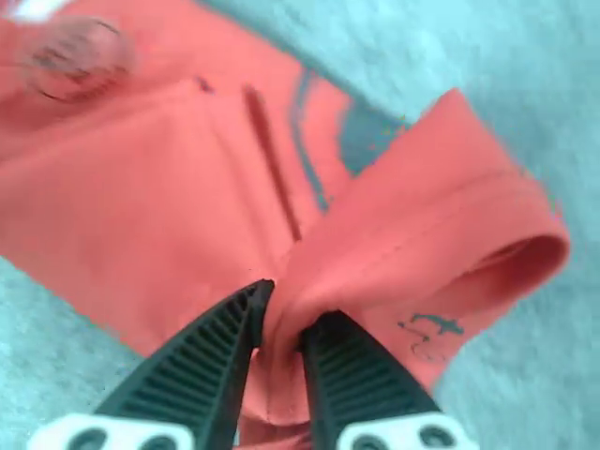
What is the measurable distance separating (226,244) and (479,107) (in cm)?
10.6

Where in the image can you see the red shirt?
(423, 253)

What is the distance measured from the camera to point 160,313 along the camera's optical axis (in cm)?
15.0

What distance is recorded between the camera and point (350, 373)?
93 millimetres

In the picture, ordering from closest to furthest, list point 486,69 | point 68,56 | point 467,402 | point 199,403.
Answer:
point 199,403
point 68,56
point 486,69
point 467,402

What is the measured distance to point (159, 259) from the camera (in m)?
0.147

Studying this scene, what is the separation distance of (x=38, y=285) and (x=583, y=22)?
0.764ft

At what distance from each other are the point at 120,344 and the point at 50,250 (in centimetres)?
5.5

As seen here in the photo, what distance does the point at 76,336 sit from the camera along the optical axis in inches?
7.01

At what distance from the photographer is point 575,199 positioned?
16.3cm

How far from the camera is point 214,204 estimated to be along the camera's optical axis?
0.476 feet

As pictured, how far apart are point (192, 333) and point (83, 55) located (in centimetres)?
9.7

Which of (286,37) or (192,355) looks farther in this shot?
(286,37)

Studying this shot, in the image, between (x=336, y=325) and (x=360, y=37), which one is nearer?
(x=336, y=325)

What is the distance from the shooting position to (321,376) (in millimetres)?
93

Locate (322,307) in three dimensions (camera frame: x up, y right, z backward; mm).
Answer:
(-23, 3, -117)

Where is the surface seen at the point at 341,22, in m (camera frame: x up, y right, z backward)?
(0.074, 0.012, -0.153)

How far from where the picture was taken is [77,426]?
70 mm
